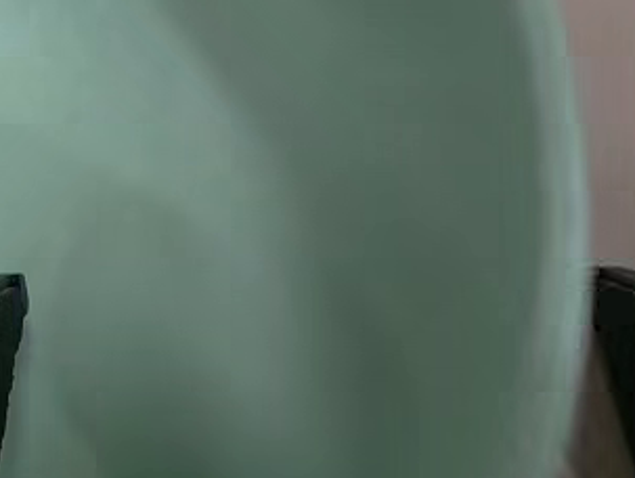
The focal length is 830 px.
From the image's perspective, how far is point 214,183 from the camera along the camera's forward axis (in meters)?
0.106

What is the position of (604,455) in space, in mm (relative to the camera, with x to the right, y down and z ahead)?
(32, 24, 95)

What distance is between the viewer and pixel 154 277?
0.105 metres

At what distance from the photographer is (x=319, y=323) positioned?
0.317 feet

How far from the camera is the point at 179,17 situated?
0.110 meters

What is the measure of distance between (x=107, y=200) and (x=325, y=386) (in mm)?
38

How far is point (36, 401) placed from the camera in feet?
0.339

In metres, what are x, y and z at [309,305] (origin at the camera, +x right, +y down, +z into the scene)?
(-0.001, 0.008, 0.098)

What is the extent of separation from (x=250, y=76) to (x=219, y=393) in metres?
0.041

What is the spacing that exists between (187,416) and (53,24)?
0.057m

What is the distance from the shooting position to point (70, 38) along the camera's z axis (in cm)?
11.2

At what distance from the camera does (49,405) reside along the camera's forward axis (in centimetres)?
10.3

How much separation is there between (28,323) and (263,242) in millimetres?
33

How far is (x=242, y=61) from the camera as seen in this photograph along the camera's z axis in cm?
10.7

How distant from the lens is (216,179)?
4.17 inches

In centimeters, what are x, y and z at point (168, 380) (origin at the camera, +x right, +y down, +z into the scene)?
(-1.8, 1.7, 10.1)

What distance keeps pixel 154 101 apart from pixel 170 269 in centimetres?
2.3
